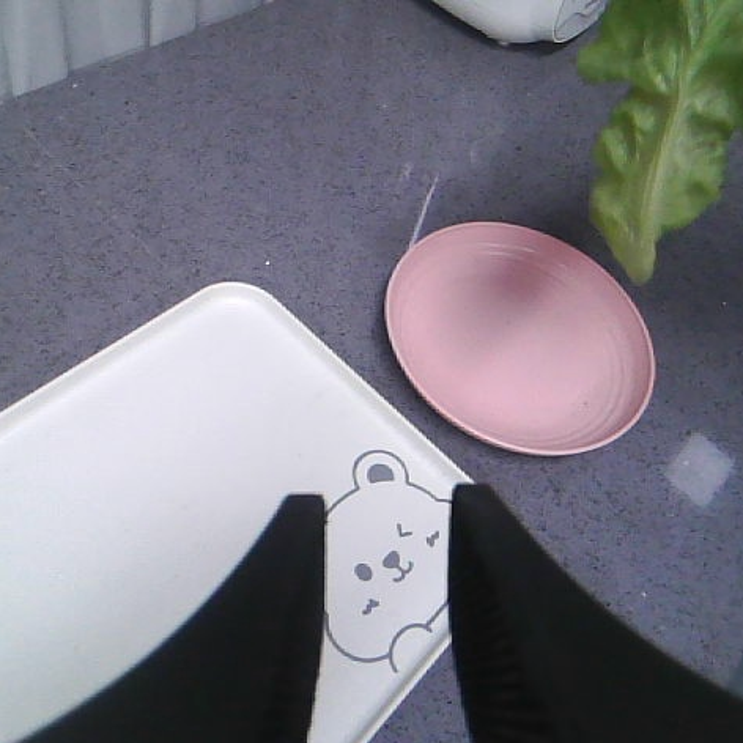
If the lettuce swapped spots with whatever lies at the centre of the frame, would the centre item head left or right?
right

Which vertical rule-of-thirds line is the tray at (71,528) farther from: left or right?
right

